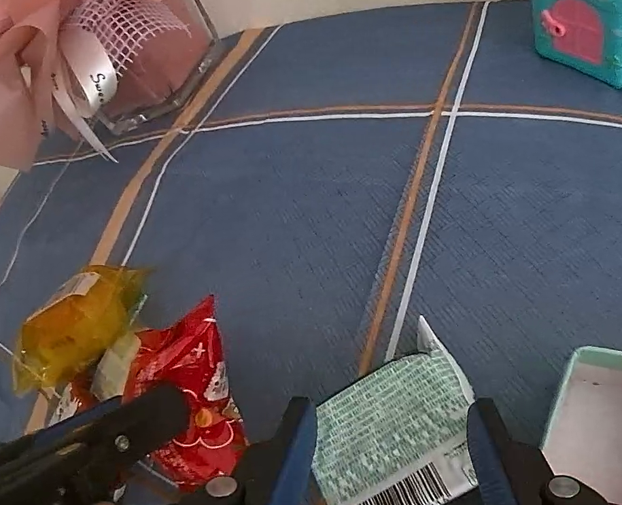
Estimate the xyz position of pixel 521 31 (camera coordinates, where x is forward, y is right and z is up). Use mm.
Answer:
(248, 144, 168)

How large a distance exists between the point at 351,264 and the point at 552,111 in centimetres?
14.2

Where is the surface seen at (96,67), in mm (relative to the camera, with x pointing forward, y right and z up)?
(247, -156, 131)

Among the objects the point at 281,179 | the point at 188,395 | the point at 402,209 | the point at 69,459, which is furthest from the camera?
the point at 281,179

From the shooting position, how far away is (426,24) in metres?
0.29

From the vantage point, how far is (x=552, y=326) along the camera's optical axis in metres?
0.14

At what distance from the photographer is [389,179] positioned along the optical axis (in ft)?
0.69

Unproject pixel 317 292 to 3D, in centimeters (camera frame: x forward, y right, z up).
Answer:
(19.4, 0.3, -1.9)

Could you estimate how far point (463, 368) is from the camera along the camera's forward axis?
0.488ft

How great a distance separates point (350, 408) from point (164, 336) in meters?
0.08

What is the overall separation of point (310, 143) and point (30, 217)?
37.1 cm

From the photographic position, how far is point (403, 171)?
0.690 feet

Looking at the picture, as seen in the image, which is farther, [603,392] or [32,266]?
[32,266]

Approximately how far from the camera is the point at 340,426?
126mm

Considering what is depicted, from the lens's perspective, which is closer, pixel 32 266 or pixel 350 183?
pixel 350 183

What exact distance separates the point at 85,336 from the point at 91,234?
0.454 ft

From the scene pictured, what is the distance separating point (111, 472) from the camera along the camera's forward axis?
0.08 meters

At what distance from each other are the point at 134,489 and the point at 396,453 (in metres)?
0.15

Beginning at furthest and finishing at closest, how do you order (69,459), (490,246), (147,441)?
(490,246)
(147,441)
(69,459)

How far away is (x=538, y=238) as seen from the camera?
0.16 metres

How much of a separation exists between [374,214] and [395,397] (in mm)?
101

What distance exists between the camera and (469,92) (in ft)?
0.74
